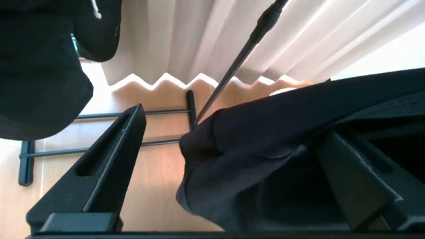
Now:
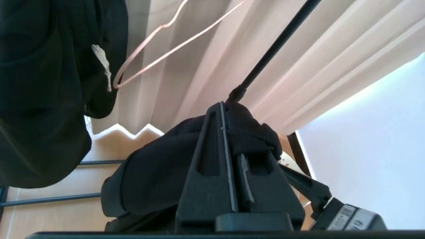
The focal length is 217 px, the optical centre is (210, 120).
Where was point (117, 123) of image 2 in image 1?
[132, 74]
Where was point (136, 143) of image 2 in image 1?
[154, 93]
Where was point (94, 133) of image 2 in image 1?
[109, 84]
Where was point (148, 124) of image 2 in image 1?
[165, 74]
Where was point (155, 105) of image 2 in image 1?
[170, 50]
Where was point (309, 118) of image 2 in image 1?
[350, 61]
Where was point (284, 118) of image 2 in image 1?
[319, 62]
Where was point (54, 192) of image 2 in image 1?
[78, 143]
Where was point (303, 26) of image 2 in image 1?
out of view
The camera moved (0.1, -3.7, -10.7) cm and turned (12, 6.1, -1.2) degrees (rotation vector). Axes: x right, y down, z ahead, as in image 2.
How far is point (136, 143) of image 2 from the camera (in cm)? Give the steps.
Match in image 1: (154, 93)
Lens distortion: small
With the camera's turn undone = (154, 93) rotated by (-12, -6.1, 1.2) degrees = (129, 137)
Parallax in x = 129 − 136 = -7 px, too small to triangulate
Estimated depth ≈ 127.2 cm
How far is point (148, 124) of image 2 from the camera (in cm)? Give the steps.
Match in image 1: (165, 74)
Lens distortion: small
With the camera's turn undone = (165, 74) rotated by (-12, -6.1, 1.2) degrees = (142, 118)
Parallax in x = 142 − 148 = -6 px, too small to triangulate
Estimated depth ≈ 126.4 cm
